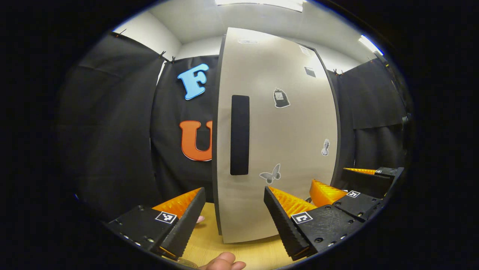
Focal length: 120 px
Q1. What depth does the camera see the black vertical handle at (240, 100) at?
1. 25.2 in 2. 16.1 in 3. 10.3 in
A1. 3.

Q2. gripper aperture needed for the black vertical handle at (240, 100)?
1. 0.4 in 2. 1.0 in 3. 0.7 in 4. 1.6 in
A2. 4.

